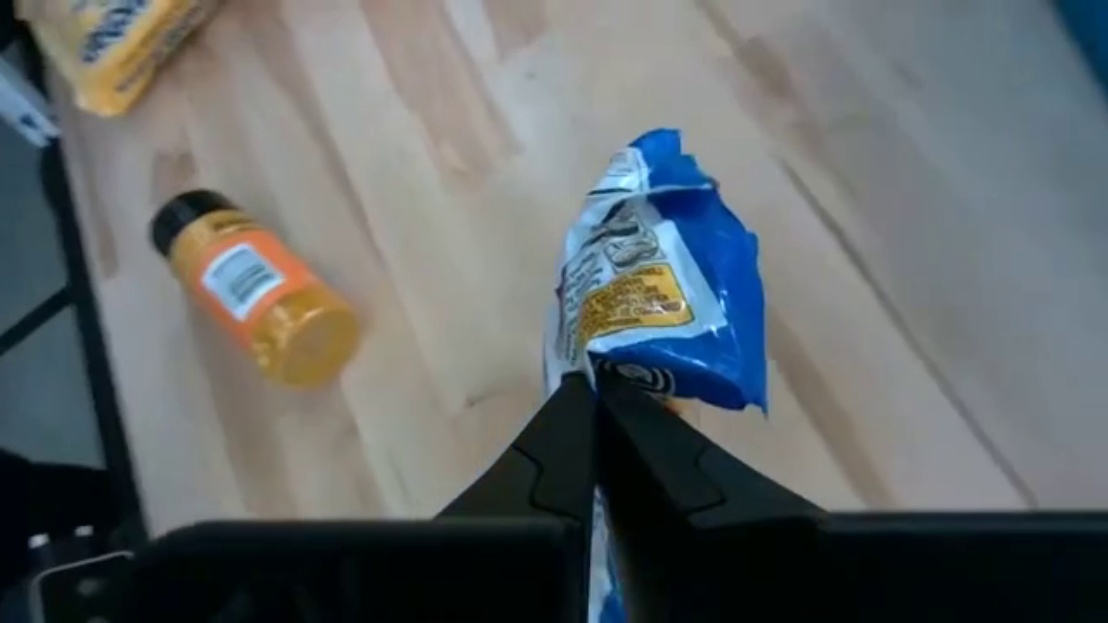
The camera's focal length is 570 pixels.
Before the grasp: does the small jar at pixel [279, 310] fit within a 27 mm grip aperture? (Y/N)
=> N
